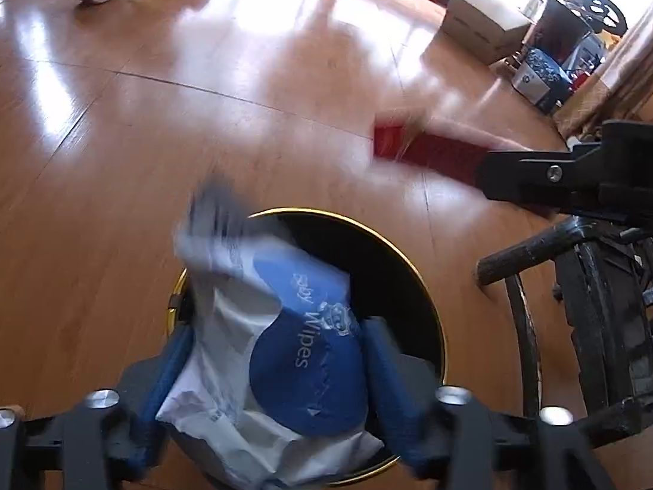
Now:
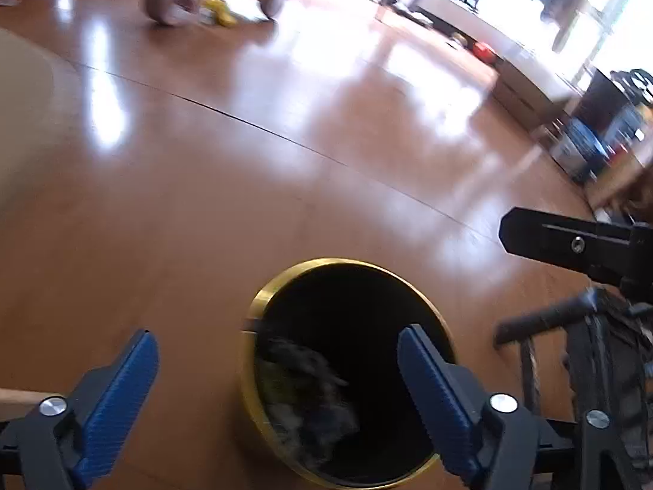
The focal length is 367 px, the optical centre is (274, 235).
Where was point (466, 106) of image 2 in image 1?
[419, 46]
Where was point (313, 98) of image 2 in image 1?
[254, 52]
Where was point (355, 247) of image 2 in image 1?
[315, 196]
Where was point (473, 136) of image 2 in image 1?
[431, 75]
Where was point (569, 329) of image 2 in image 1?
[558, 261]
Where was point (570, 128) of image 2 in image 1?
[529, 57]
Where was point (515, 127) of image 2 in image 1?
[473, 61]
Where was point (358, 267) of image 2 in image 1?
[307, 214]
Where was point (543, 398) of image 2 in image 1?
[539, 336]
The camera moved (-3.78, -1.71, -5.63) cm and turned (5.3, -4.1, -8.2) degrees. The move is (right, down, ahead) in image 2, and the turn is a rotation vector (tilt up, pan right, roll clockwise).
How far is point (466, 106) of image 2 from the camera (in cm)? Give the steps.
Same point in image 1: (419, 46)
Lens distortion: too large to triangulate
Estimated depth ≈ 155.0 cm
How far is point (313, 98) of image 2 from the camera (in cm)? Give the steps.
Same point in image 1: (254, 52)
Lens distortion: too large to triangulate
Estimated depth ≈ 110.9 cm
